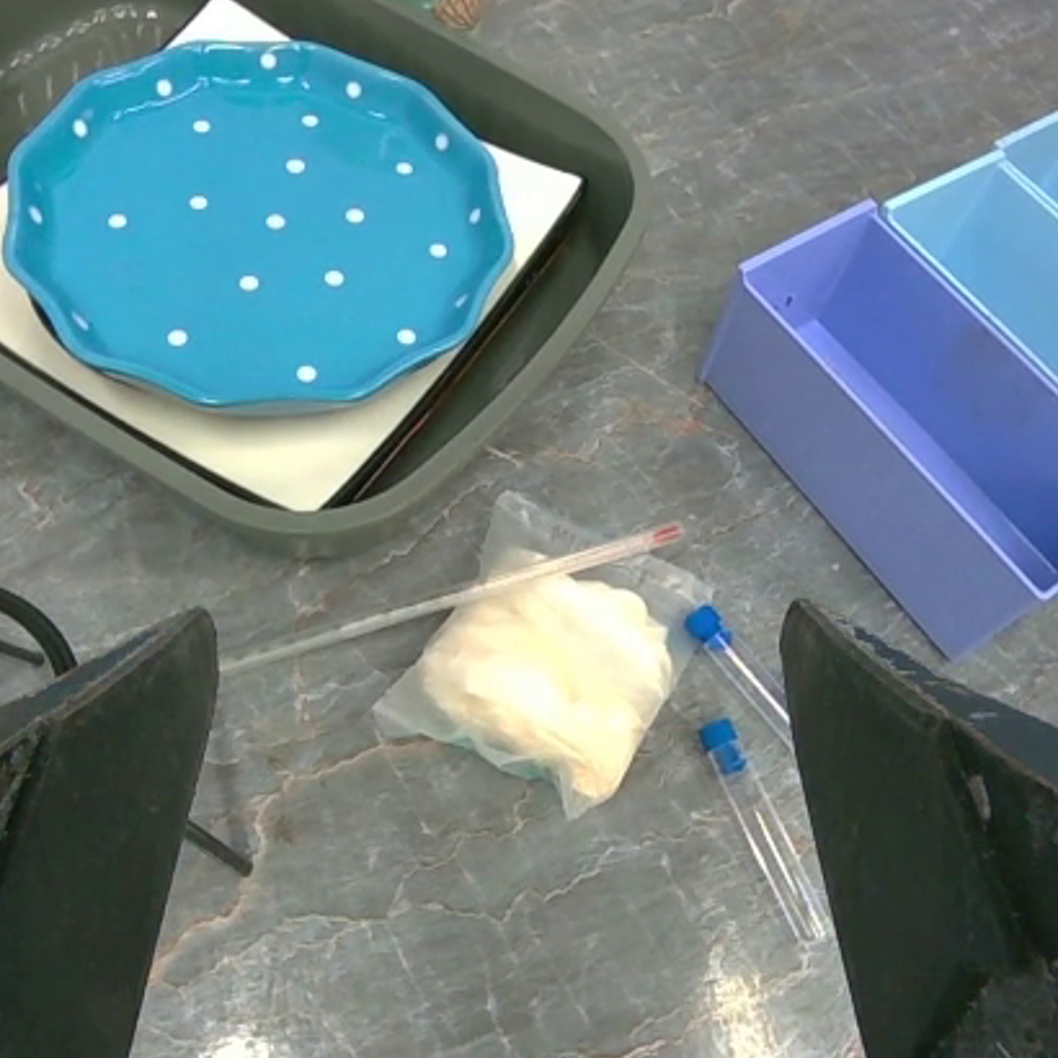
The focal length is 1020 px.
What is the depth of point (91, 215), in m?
0.40
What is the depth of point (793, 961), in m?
0.35
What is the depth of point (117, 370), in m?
0.36
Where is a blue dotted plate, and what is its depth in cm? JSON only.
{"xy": [256, 225], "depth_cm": 41.6}
